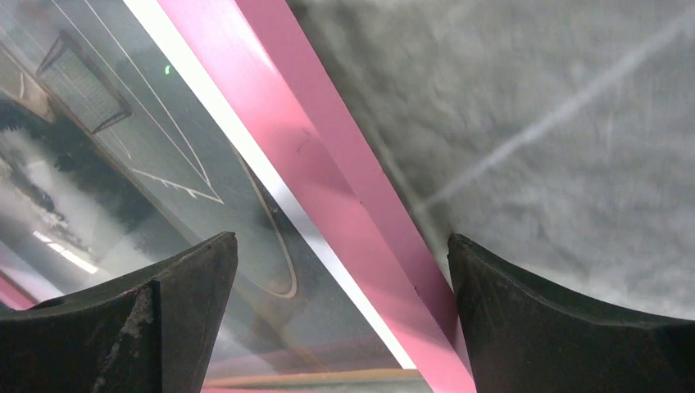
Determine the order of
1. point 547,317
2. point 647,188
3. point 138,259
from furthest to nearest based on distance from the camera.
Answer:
point 138,259 → point 647,188 → point 547,317

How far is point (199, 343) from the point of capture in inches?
4.46

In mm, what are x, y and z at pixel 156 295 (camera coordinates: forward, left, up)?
(88, 49, -25)

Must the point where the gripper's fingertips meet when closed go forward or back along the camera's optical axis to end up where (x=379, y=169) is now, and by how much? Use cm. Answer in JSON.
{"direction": "back", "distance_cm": 2.7}

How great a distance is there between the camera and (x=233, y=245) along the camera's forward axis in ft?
0.47

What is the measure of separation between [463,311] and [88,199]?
0.710 feet

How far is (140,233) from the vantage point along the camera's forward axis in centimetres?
21.1

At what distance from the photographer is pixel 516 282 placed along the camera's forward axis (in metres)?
0.09

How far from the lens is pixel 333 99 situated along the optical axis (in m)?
0.11

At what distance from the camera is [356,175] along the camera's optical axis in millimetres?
111

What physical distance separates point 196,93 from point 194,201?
60 mm

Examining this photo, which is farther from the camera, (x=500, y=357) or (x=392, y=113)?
(x=392, y=113)

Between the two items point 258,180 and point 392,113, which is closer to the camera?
point 392,113

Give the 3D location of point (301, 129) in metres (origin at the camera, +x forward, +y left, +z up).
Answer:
(0.103, 0.015, 0.019)

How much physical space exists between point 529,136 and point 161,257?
21.0 centimetres

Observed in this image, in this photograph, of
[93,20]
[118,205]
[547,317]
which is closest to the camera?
[547,317]

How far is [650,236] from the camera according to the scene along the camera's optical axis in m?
0.13

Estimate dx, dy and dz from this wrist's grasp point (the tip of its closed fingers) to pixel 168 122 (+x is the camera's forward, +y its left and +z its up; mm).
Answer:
(10, 78, 51)

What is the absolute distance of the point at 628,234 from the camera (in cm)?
12.8

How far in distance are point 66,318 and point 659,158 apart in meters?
0.16

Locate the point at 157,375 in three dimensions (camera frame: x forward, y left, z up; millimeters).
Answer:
(89, 50, -46)

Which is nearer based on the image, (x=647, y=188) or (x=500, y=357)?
(x=500, y=357)

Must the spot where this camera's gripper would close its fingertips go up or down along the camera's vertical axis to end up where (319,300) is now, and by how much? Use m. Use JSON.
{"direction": "down", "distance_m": 0.038}

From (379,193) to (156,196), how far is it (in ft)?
0.44

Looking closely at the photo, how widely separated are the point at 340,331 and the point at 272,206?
83 millimetres

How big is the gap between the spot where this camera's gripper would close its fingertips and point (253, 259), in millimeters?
64

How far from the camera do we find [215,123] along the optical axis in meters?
0.15
